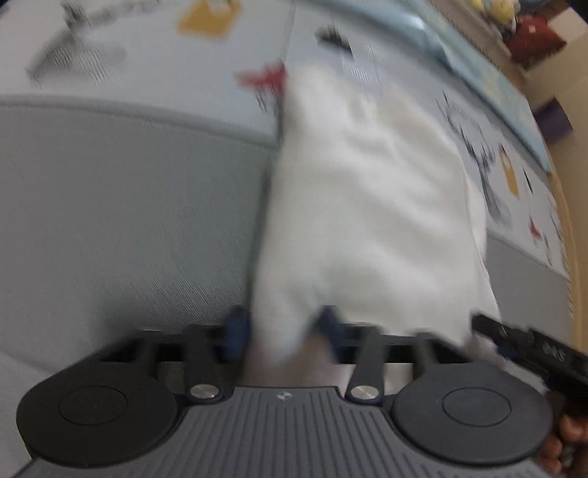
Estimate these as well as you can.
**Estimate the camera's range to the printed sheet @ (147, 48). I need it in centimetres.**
approx. 19.1 centimetres

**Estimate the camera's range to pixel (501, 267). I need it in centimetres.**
approx. 32.1 centimetres

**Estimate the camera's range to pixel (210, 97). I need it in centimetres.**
approx. 20.3 centimetres

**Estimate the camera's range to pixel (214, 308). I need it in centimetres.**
approx. 16.7 centimetres

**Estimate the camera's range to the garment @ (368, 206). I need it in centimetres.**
approx. 18.0 centimetres

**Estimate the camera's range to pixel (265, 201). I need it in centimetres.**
approx. 19.9 centimetres

